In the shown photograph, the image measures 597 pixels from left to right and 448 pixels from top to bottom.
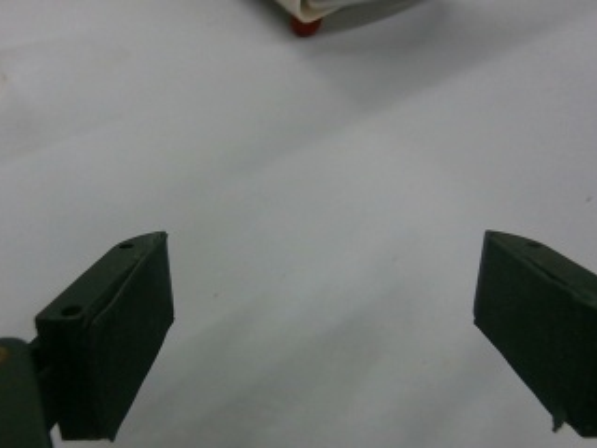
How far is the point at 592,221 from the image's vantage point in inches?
6.56

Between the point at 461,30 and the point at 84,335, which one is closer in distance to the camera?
the point at 84,335

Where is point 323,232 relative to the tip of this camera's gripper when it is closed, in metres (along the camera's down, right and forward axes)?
(-0.004, 0.001, 0.037)

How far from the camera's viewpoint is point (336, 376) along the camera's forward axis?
12.2 cm

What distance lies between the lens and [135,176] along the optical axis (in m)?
0.157

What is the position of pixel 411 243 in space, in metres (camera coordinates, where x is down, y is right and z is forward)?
(0.007, 0.042, 0.152)

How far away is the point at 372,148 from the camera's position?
178mm

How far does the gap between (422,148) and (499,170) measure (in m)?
0.034

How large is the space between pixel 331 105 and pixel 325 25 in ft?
0.227

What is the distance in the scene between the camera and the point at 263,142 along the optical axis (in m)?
0.174

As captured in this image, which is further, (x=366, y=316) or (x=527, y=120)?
(x=527, y=120)

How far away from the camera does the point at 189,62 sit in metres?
0.200

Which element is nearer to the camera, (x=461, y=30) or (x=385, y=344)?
(x=385, y=344)

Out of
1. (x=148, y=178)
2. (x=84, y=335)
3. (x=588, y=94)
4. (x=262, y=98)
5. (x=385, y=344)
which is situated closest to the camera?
(x=84, y=335)

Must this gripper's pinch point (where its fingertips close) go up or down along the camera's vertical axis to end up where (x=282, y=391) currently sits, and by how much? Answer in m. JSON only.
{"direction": "down", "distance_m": 0.041}

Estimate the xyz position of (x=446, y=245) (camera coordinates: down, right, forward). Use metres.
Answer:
(0.008, 0.056, 0.153)

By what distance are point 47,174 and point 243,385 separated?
11.0 centimetres

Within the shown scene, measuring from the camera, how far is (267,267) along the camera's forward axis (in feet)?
0.460

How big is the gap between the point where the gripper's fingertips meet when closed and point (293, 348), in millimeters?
34

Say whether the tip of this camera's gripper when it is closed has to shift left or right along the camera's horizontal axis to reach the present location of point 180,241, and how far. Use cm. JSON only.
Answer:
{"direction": "left", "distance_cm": 5.0}

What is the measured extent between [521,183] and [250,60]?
14.1 cm

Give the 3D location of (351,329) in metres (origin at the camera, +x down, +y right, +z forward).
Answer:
(0.034, 0.017, 0.131)

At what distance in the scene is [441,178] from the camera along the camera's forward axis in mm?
172

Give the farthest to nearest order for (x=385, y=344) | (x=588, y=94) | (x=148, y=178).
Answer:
(x=588, y=94) > (x=148, y=178) > (x=385, y=344)

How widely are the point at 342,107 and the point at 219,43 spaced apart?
0.076 meters

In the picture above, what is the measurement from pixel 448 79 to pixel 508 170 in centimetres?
6.3

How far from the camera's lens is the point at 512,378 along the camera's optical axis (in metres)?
0.127
